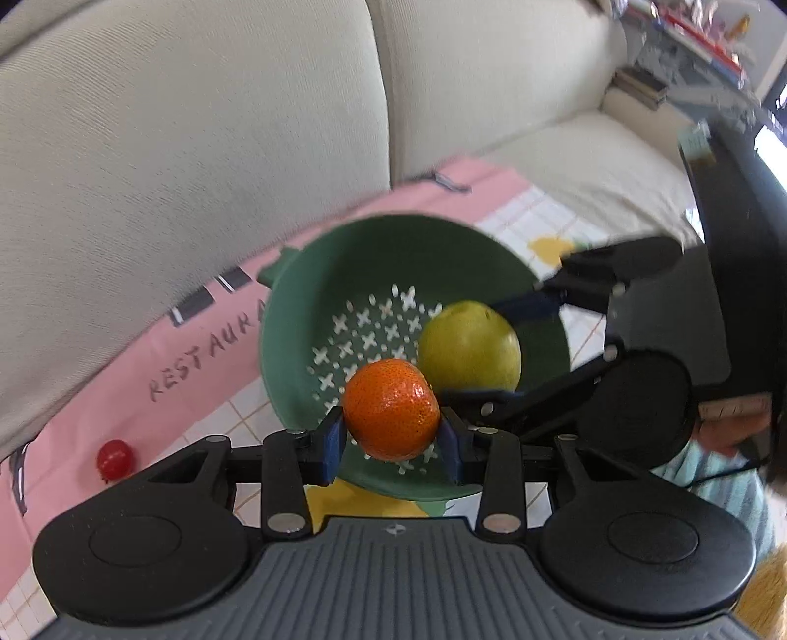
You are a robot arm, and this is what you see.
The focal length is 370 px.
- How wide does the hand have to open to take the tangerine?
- 1.3 in
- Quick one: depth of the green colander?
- 11.7 in
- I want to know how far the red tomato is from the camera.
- 7.9 in
